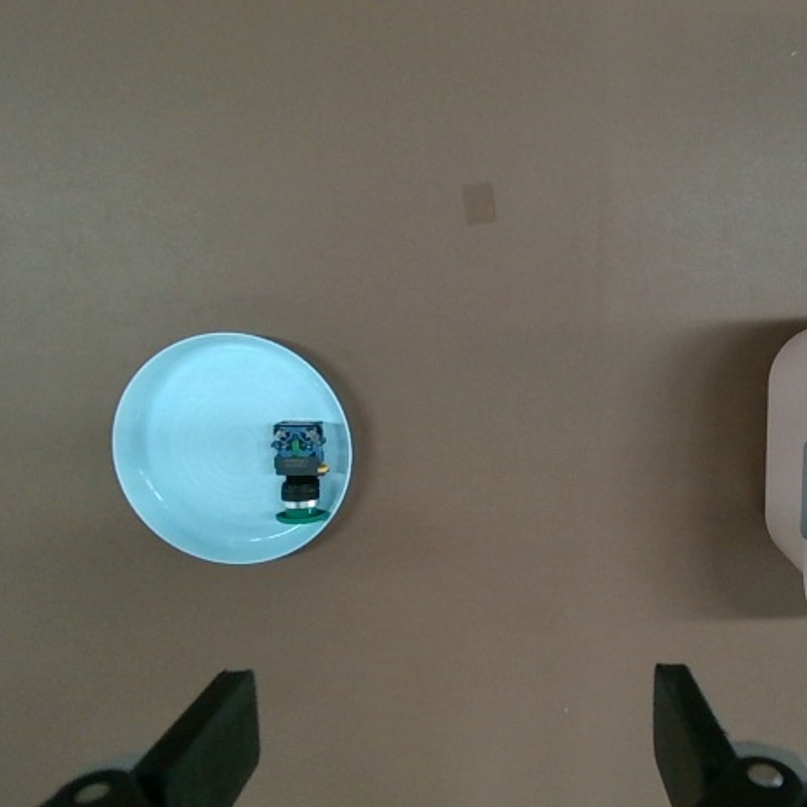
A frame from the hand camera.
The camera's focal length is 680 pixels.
For the jaws to point directly at the blue plate seen at x=196, y=412, the camera frame direction is up.
I need to move sideways to line up with the blue plate seen at x=196, y=412, and the move is 23.1 centimeters to the left.
